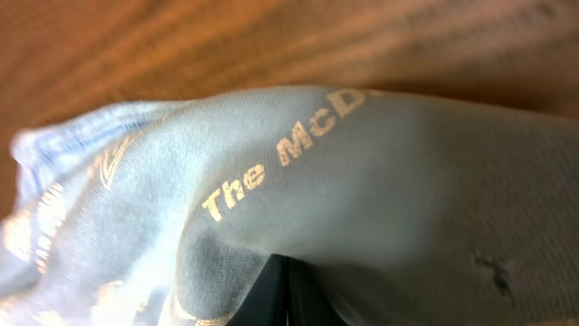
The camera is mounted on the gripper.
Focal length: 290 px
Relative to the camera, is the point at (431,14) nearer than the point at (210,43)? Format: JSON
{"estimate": true}

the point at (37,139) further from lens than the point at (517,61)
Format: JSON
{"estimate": true}

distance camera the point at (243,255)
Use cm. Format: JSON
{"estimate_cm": 9.4}

